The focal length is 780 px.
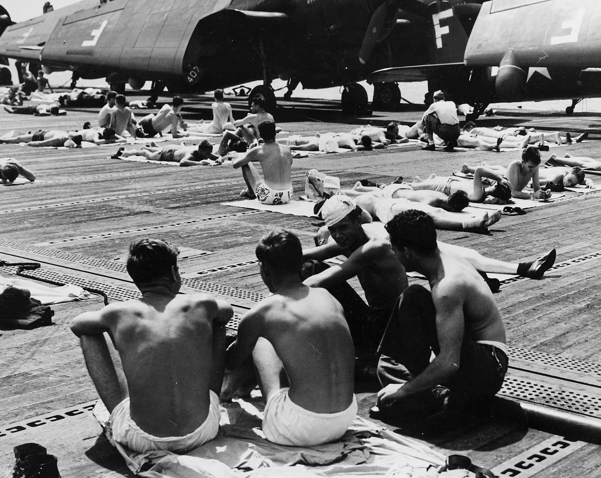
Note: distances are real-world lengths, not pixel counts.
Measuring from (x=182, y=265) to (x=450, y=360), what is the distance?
4.50m

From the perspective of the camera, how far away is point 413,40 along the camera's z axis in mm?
30203

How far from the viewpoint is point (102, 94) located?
3841cm

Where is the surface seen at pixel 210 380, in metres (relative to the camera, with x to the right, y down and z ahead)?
(-0.47, 0.73, 4.05)

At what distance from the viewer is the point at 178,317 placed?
387 centimetres

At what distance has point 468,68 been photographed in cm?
2640

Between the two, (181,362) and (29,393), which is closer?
(181,362)

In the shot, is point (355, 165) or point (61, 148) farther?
point (61, 148)

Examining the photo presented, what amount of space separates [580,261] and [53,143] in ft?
49.3

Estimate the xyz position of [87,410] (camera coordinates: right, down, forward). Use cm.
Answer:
(-127, 102, 466)

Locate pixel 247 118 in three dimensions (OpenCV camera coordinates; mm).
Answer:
(-1282, -2895, 18825)

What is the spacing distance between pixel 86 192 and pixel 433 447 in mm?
10028

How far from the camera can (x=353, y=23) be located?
88.1ft

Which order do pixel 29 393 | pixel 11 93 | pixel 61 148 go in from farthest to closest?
pixel 11 93, pixel 61 148, pixel 29 393

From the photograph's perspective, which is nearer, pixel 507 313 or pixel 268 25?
pixel 507 313

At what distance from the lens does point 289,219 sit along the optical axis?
1064 cm

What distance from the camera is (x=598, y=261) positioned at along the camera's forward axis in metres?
8.25

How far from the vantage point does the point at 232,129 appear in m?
21.8

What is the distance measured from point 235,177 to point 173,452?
1118cm

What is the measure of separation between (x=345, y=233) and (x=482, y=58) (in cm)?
2081

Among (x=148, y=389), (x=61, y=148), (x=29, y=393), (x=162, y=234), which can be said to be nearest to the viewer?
(x=148, y=389)

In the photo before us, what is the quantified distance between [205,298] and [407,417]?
1.37m

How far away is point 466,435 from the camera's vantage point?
169 inches
